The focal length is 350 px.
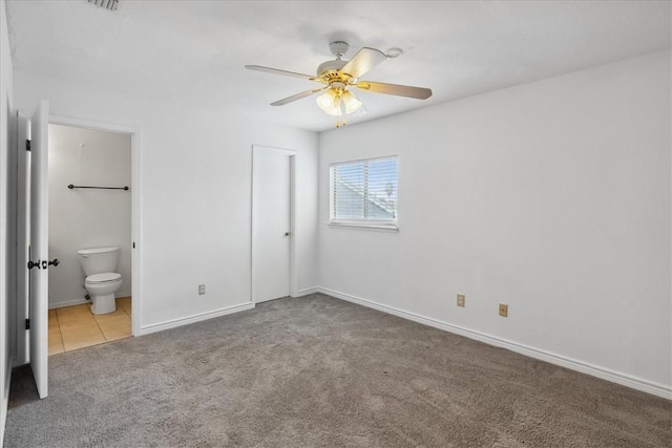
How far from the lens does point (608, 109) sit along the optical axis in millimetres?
2543

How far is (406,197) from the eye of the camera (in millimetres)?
3871

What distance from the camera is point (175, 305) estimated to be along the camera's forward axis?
3.62m

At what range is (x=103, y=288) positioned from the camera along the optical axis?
399cm

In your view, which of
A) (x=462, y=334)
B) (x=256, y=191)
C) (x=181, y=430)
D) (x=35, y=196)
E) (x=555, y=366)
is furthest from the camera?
(x=256, y=191)

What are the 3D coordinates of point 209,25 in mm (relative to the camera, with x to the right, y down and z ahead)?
(-746, -1170, 2055)

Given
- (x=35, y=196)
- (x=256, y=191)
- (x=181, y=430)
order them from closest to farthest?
(x=181, y=430)
(x=35, y=196)
(x=256, y=191)

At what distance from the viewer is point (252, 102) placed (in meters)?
3.54

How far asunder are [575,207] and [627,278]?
23.8 inches

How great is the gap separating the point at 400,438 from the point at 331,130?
12.3 ft

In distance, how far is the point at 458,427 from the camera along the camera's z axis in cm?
201

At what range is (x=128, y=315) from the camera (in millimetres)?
4039

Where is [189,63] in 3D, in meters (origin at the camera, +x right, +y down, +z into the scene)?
(-1.09, -1.19, 2.59)

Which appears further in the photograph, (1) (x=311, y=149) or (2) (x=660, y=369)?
(1) (x=311, y=149)

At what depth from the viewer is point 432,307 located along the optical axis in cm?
368

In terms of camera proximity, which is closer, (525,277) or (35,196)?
(35,196)

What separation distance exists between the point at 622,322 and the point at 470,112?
6.87 ft

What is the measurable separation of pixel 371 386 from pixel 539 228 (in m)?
1.88

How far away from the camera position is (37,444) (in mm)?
1843

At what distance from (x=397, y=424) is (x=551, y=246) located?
6.21ft

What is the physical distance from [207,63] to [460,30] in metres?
1.77

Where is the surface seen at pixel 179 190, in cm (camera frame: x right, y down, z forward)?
(-163, -35, 361)

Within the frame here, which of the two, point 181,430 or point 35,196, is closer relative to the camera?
point 181,430
